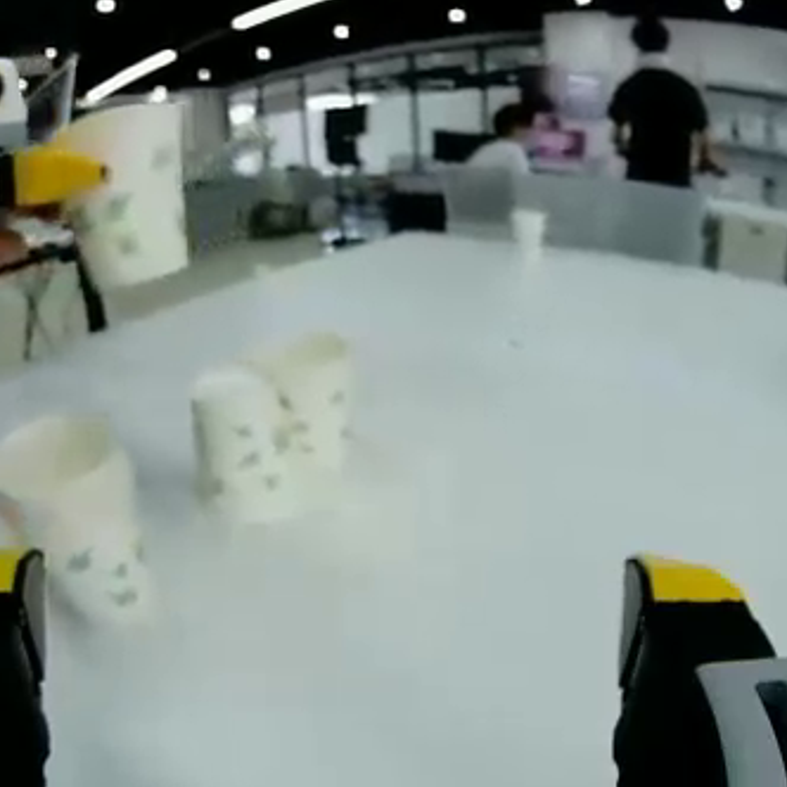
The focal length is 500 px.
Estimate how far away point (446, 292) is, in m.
0.746
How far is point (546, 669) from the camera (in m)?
0.177
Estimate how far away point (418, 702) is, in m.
0.173
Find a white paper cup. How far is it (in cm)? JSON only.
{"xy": [247, 480], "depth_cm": 29.8}
